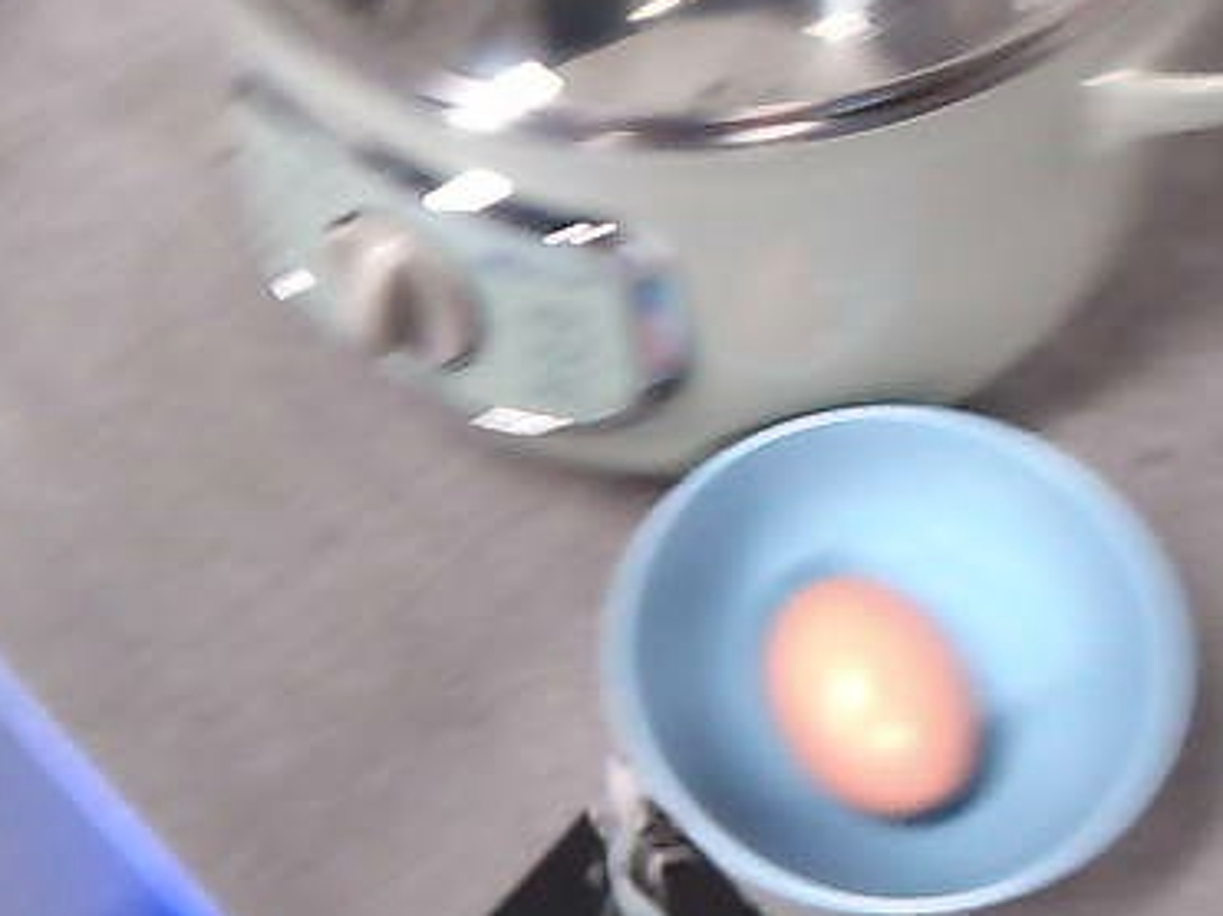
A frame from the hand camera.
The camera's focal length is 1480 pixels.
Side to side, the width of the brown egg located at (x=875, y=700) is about 0.043 meters.
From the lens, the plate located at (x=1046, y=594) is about 0.357 meters away.
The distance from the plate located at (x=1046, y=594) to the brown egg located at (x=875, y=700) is 0.055 meters.
